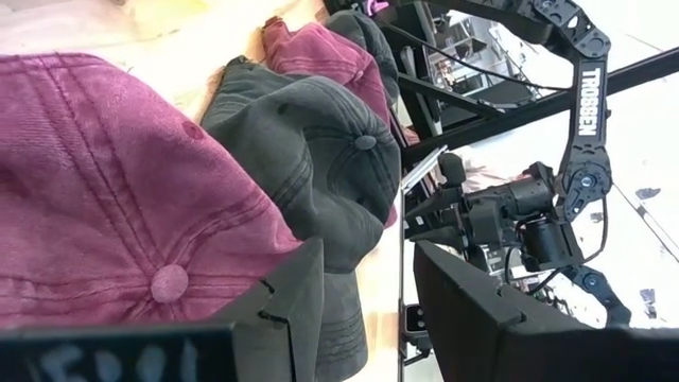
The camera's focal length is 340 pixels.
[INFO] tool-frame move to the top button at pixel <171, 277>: left 8.0 centimetres / down 2.5 centimetres / forward 2.3 centimetres
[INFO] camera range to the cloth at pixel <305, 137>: 22.9 centimetres
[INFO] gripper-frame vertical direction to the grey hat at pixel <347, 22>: up
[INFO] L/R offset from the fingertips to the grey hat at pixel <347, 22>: left 0.5 centimetres
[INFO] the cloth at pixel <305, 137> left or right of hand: left
